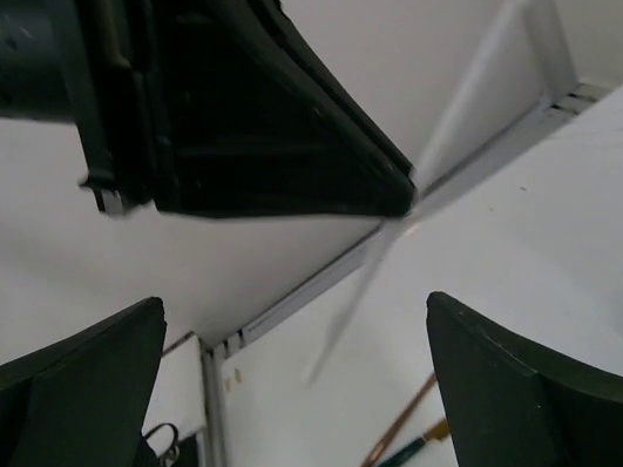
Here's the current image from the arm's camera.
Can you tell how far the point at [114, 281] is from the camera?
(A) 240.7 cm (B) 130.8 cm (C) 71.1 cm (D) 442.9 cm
C
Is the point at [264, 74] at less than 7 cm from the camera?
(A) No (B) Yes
A
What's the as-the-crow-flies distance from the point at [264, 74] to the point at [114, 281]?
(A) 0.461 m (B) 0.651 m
B
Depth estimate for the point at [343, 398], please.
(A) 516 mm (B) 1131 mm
A
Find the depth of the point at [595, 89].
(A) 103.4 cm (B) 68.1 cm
B
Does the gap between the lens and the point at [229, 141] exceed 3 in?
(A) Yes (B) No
A
